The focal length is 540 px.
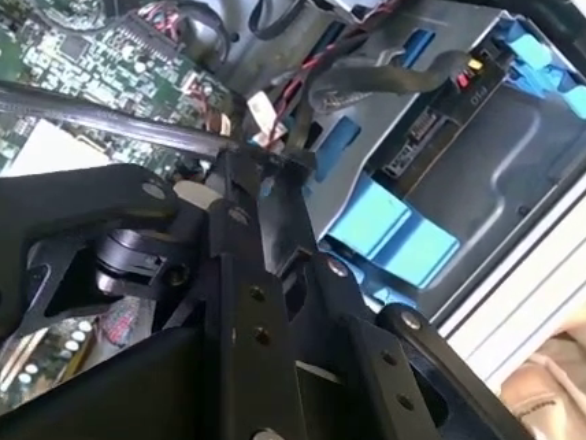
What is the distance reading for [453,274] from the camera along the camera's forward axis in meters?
0.243

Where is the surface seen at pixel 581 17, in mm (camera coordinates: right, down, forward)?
(95, -67, 188)

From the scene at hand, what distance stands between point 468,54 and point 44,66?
21.0 cm

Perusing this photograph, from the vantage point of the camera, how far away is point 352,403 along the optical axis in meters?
0.087

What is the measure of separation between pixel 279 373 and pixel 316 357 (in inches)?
1.07

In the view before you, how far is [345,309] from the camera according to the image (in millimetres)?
112

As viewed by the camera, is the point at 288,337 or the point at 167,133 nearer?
the point at 288,337

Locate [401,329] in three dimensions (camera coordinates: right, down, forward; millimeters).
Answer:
(22, 23, 114)

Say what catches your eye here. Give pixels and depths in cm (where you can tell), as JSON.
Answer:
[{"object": "cage wall", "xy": [493, 150], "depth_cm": 26.3}, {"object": "flat black disk wire", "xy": [100, 117]}]

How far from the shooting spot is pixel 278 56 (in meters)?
0.322

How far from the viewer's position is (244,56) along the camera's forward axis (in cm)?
31.5

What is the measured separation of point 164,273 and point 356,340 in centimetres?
4.1

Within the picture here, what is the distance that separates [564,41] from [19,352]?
13.38 inches

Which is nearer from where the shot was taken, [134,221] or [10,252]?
[10,252]

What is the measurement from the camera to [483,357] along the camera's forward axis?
1.681 ft

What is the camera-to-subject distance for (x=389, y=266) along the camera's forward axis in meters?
0.226

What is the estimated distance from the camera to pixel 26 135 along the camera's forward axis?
285 millimetres
